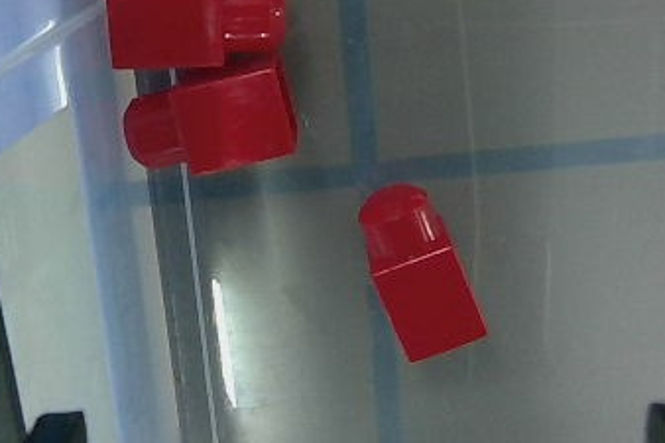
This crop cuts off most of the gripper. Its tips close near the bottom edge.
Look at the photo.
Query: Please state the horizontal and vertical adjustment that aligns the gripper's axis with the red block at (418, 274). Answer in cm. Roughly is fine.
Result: right: 3 centimeters, then down: 2 centimeters
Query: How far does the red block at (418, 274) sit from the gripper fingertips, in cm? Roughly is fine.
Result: 16 centimeters
